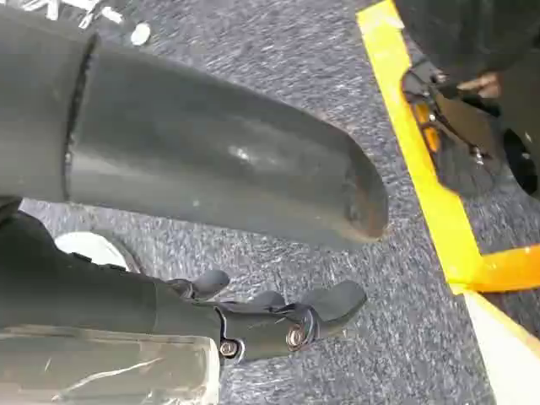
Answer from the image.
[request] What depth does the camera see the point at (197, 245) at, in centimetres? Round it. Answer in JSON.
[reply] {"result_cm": 74}
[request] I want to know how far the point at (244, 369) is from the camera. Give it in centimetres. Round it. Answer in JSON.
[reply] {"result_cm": 70}
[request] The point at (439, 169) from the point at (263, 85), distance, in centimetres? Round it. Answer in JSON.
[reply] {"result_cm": 36}
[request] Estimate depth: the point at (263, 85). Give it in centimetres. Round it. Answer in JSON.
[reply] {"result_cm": 71}
